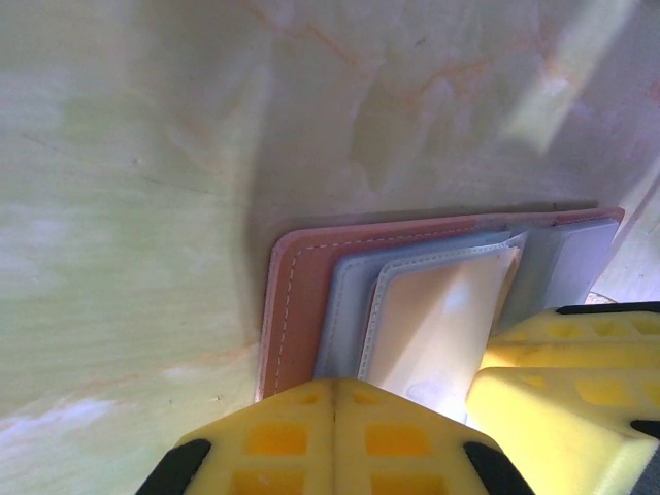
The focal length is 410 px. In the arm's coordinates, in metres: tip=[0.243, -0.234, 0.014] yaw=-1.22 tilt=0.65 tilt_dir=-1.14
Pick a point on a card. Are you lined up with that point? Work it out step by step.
Card: pixel (433, 320)
Going straight down, the gripper lands at: (334, 373)
Offset right in the picture ≈ 0.027 m
Offset up in the picture ≈ 0.007 m
Picture right, in the arm's axes = (cos(yaw), sin(yaw)) = (cos(-1.22), sin(-1.22)) = (0.344, -0.939)
Picture up, in the arm's axes = (-sin(yaw), cos(yaw)) = (0.939, 0.344)
Move = offset right · picture right + offset up · picture up = 0.027 · (0.344, -0.939) + 0.007 · (0.939, 0.344) = (0.016, -0.023) m
Target = tip + move = (0.243, -0.234) + (0.016, -0.023) = (0.259, -0.257) m
Length of the move = √(0.016² + (-0.023)²) = 0.028 m
Lined up (within 0.02 m)? 0.028 ≥ 0.02, so no
